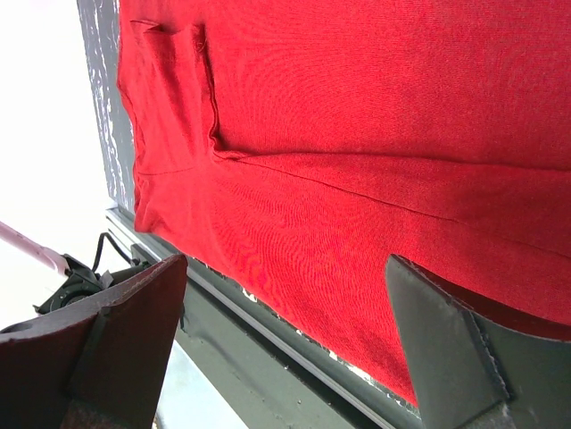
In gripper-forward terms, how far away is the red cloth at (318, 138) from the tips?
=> 9 cm
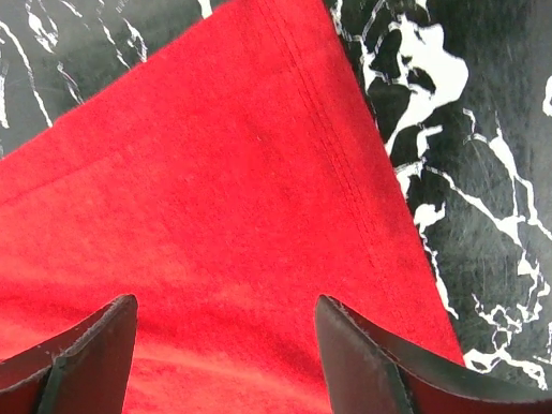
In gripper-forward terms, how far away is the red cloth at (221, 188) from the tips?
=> 8 cm
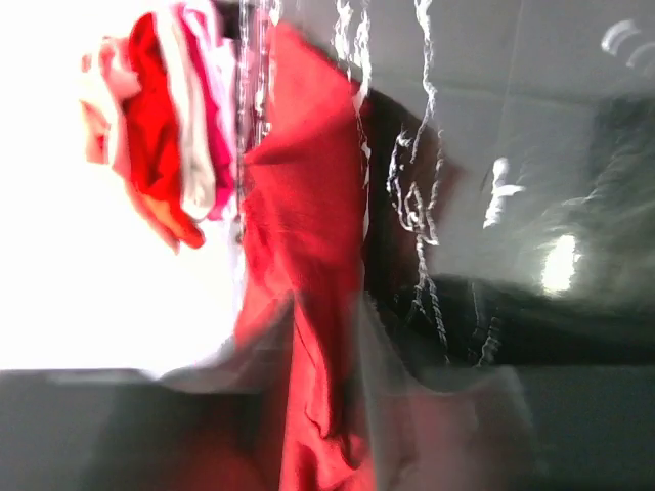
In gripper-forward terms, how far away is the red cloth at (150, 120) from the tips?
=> 25 cm
